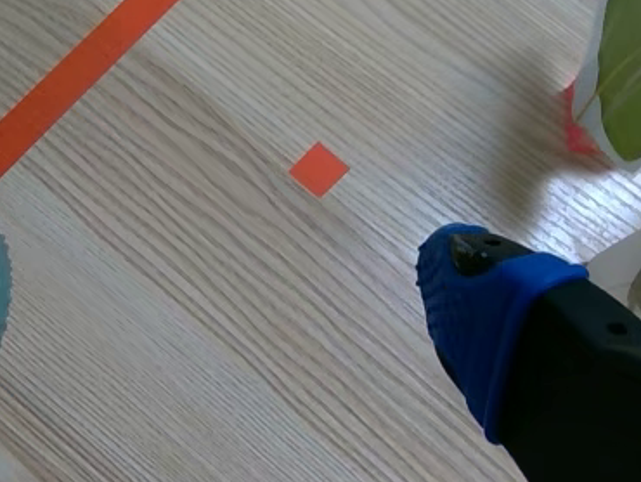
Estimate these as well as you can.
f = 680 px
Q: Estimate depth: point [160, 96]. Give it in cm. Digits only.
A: 31.5
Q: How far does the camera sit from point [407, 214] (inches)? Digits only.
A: 12.3
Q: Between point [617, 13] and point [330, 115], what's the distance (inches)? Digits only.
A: 5.0
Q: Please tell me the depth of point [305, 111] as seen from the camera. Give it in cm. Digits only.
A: 32.0
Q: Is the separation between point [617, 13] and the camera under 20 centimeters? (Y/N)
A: N
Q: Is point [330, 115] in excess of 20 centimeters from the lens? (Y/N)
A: Y
